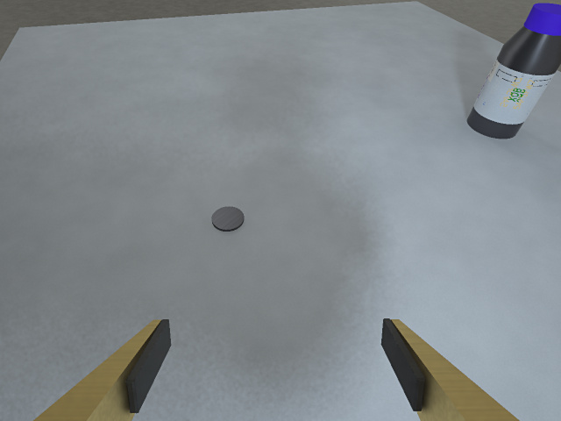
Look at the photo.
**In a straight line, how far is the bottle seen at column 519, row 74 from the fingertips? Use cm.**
The bottle seen at column 519, row 74 lies roughly 28.2 cm from the fingertips.

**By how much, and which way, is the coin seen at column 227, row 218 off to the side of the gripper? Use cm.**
Seen from the wrist camera, the coin seen at column 227, row 218 is offset from the fingertips by 3.2 cm left.

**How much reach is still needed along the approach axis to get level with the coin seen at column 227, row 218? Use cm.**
The axial distance from the jaws to the coin seen at column 227, row 218 is 12.0 cm.

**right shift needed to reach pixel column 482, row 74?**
yep

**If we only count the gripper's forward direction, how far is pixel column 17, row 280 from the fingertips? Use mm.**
Projected onto the approach axis, the distance from the fingertips to pixel column 17, row 280 comes to 81 mm.

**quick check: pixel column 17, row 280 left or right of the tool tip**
The lateral correction needed for pixel column 17, row 280 is to the left.

